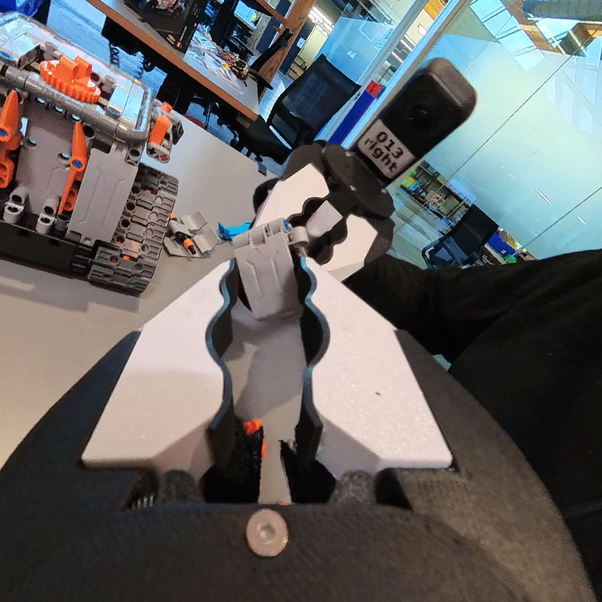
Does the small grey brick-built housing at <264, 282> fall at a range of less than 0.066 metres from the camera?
nope
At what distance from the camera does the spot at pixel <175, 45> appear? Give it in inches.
Depth: 54.7 inches.
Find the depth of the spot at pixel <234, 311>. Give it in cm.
Depth: 31.3 centimetres.
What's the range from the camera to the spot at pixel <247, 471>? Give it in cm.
Close to 21.2 centimetres.
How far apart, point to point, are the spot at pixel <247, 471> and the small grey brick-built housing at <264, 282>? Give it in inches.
About 5.3 inches, straight-line.
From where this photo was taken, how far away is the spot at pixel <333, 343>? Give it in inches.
The camera is 3.6 inches from the spot at pixel <333, 343>.
